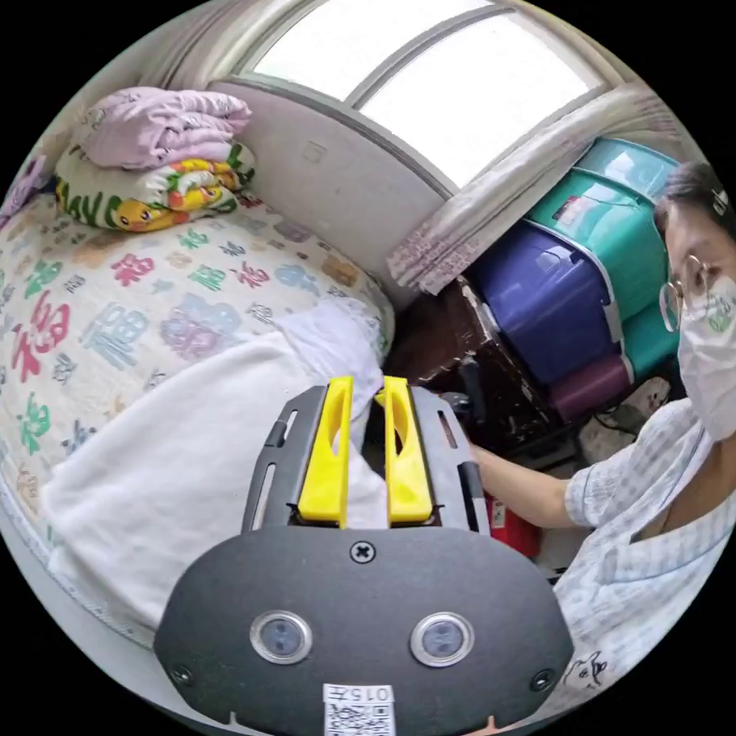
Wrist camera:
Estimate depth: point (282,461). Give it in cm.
7.3 cm
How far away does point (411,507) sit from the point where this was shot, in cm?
6.0 cm
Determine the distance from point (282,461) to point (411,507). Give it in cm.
4.7 cm
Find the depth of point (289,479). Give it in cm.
6.7 cm
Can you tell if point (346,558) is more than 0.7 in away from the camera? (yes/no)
yes
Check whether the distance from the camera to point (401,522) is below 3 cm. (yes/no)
no
